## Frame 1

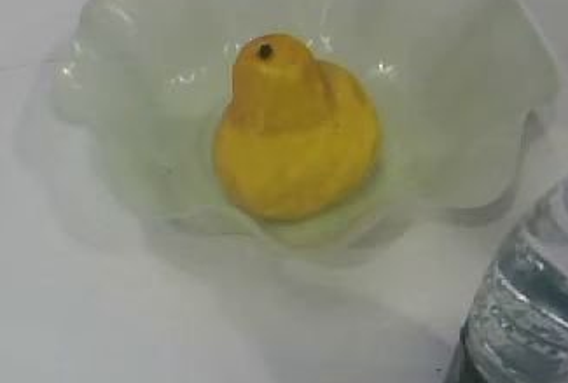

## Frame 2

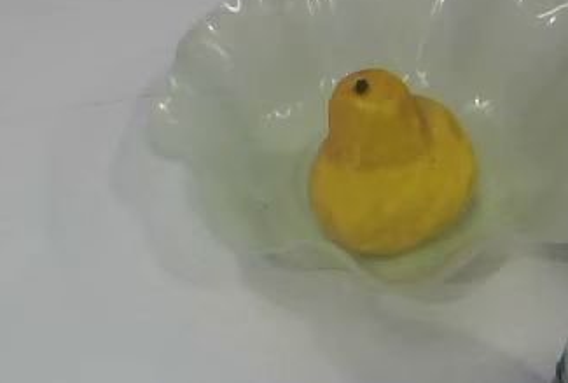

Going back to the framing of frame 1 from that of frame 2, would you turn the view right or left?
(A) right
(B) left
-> (A) right
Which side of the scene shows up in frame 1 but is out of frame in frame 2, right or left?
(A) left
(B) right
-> (B) right
